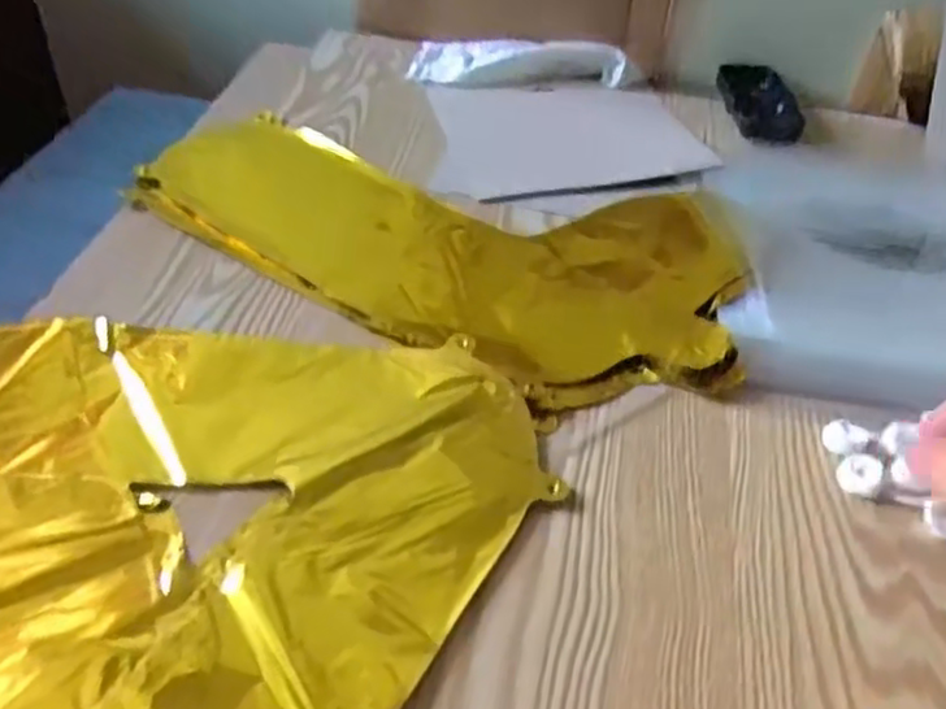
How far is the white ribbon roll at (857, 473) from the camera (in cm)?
43.5
